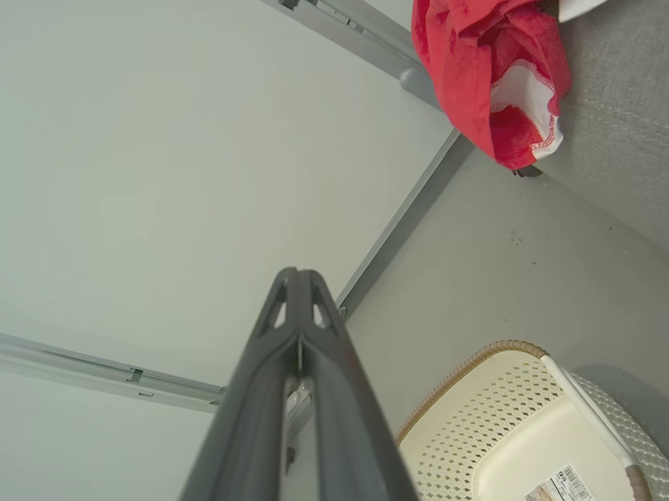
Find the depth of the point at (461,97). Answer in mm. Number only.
314
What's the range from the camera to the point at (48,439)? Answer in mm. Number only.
774
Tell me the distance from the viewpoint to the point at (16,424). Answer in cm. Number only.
76.1
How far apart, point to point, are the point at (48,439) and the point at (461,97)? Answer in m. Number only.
1.046
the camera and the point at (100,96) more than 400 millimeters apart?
yep
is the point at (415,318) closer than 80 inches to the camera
yep
